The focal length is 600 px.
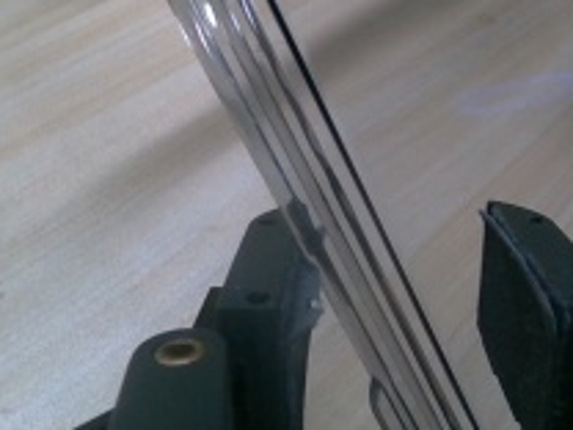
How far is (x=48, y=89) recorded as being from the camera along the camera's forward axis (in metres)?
0.17

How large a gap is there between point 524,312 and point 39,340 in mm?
106

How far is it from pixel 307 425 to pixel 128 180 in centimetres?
7.6

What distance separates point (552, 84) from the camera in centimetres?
20.3

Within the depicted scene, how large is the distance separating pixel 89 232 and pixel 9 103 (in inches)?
1.65

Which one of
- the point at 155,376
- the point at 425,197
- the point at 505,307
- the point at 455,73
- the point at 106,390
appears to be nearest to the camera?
the point at 155,376

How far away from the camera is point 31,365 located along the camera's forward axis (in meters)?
0.14

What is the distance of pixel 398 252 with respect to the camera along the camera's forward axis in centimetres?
16.3

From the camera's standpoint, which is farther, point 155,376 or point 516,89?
point 516,89

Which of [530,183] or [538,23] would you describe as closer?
[530,183]

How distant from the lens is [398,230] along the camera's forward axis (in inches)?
6.47

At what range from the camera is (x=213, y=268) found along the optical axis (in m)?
0.15

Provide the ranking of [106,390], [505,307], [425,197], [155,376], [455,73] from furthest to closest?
[455,73]
[425,197]
[106,390]
[505,307]
[155,376]

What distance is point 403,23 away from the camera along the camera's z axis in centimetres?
20.2

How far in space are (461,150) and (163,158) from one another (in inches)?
3.52

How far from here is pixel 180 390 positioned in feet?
0.21

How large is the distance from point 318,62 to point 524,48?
80 mm

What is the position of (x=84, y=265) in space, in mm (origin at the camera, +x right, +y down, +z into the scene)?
(-48, 12, 147)

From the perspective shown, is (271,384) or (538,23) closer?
(271,384)

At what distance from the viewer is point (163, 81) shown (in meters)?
0.17

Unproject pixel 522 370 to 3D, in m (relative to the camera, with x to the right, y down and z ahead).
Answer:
(0.034, 0.022, 0.082)

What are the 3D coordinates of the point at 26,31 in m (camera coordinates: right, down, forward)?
(-0.071, -0.051, 0.172)

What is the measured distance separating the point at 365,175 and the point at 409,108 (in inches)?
1.24
